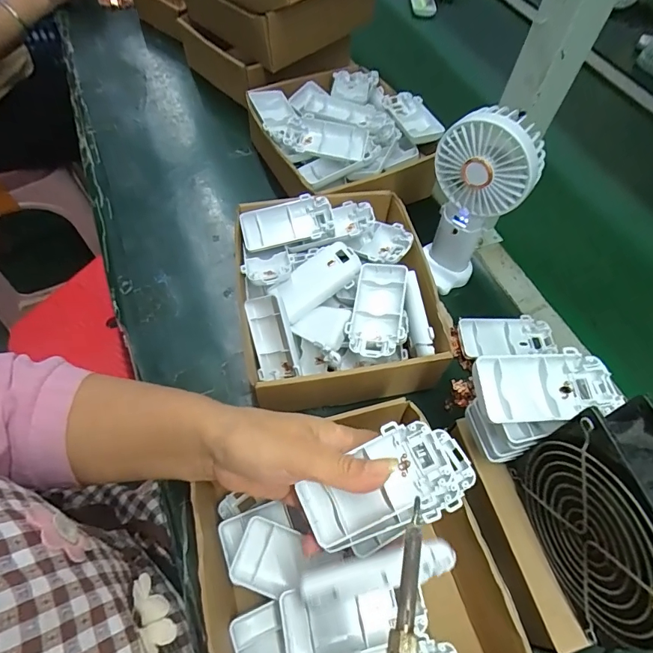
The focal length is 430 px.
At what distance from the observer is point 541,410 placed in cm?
28.3

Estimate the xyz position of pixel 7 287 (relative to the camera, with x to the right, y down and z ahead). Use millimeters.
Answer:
(-823, -99, 1113)

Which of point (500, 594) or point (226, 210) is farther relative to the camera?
point (226, 210)

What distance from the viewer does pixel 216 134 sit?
0.621 m

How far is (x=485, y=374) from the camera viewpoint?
0.947 feet

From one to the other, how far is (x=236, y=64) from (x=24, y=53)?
649 mm

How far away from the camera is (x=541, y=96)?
380 mm

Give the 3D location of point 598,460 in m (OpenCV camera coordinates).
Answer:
(0.154, 0.076, 0.245)

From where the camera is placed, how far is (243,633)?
301mm

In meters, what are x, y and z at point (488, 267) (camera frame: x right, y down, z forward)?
(0.188, -0.068, 0.500)

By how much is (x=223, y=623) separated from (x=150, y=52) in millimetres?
823

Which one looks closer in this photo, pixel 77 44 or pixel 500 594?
pixel 500 594

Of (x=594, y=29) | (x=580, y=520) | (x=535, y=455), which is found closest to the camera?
(x=580, y=520)

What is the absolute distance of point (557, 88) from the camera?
379mm

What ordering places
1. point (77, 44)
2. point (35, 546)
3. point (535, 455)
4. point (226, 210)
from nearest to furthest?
point (35, 546)
point (535, 455)
point (226, 210)
point (77, 44)

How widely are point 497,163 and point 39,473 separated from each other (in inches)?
16.81

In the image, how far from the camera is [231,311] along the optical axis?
0.460m

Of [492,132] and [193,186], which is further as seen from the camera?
[193,186]

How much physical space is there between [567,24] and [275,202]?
11.23 inches

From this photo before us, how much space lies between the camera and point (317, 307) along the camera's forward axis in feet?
1.380

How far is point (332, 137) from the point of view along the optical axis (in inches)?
20.01

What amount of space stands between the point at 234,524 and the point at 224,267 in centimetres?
28.1

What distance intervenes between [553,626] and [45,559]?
0.313m
